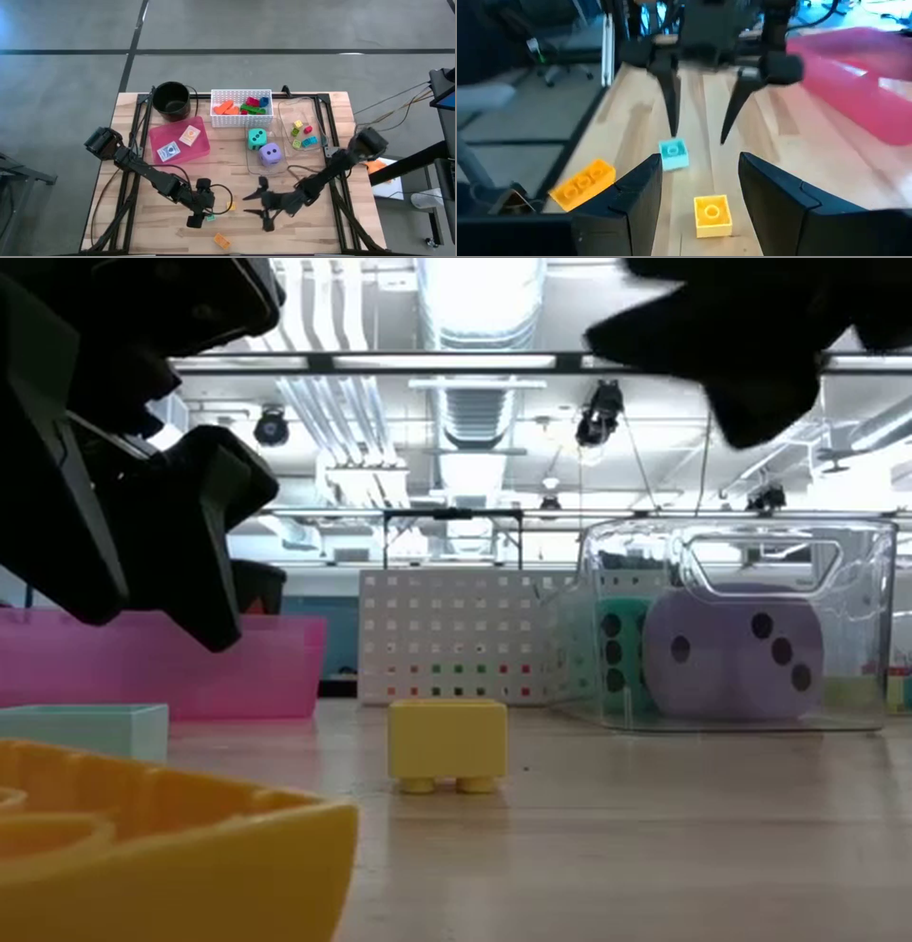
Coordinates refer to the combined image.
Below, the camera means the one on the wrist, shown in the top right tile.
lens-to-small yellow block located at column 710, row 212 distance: 0.217 m
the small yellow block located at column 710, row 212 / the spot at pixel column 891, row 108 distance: 0.253 m
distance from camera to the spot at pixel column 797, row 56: 0.219 m
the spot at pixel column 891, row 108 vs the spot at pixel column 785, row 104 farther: The spot at pixel column 785, row 104
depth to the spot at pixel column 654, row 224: 0.089 m
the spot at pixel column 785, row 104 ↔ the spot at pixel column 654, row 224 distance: 0.352 m
